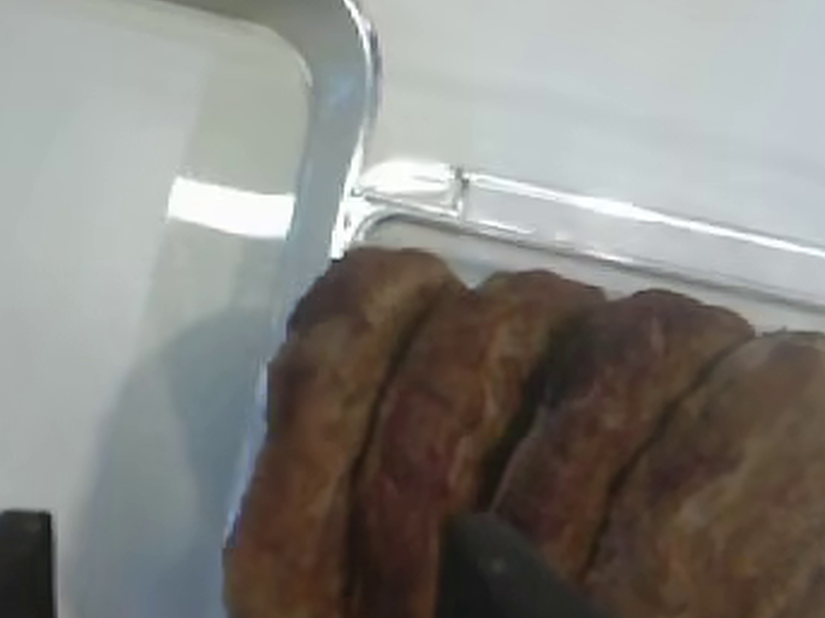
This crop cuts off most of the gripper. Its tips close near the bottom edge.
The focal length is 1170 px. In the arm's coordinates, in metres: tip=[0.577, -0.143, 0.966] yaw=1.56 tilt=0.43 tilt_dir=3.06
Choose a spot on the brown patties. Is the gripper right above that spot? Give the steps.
Brown patties: at (561, 470)
Going straight down, the gripper lands at: (235, 540)
Offset right in the picture ≈ 0.055 m
Offset up in the picture ≈ 0.011 m
Picture right, in the arm's axes = (cos(yaw), sin(yaw)) = (cos(1.56), sin(1.56)) = (0.011, 1.000)
Picture up, in the arm's axes = (-sin(yaw), cos(yaw)) = (-1.000, 0.011)
Move = offset right × picture right + offset up × picture up = 0.055 × (0.011, 1.000) + 0.011 × (-1.000, 0.011) = (-0.010, 0.055) m
Target = tip + move = (0.577, -0.143) + (-0.010, 0.055) = (0.567, -0.088) m
Distance to move = √((-0.010)² + 0.055²) = 0.056 m
Lined up (within 0.02 m)? 0.056 ≥ 0.02, so no
